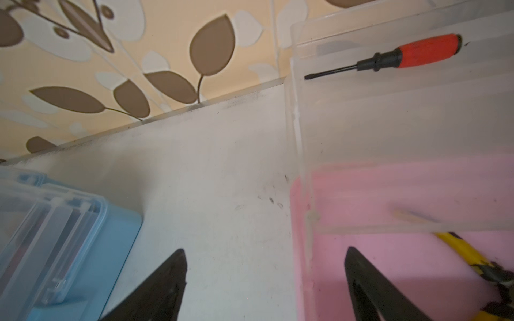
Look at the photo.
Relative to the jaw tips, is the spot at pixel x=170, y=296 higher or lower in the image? Lower.
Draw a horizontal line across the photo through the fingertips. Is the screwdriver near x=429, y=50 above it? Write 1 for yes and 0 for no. 1.
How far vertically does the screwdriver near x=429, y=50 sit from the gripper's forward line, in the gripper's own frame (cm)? Up 9.8 cm.
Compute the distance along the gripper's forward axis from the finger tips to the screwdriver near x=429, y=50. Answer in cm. 14.0 cm.
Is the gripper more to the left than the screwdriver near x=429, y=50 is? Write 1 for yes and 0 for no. 1
